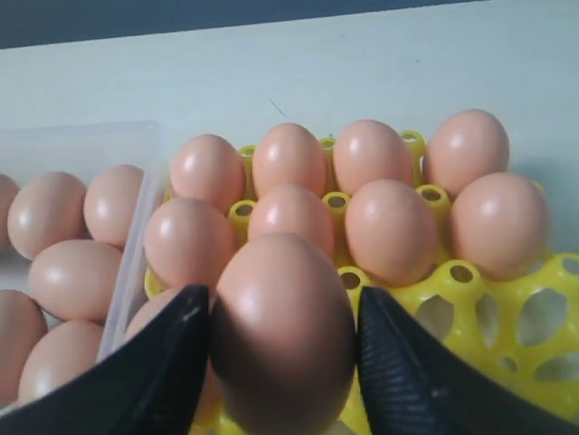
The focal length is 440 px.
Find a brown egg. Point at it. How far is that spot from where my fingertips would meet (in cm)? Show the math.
Where the fingertips would meet: at (286, 316), depth: about 12.0 cm
Brown egg: at (298, 337), depth: about 8.9 cm
Ahead = object depth - fingertip depth = 8.9 - 12.0 = -3.1 cm
Right of the fingertips: about 0.3 cm
Down from the fingertips: about -0.4 cm
Distance = sqrt(ahead^2 + right^2 + down^2) = sqrt((-3.1)^2 + 0.3^2 + (-0.4)^2) = 3.1 cm
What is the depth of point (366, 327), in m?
0.107
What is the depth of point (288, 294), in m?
0.104
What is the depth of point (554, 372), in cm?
20.2
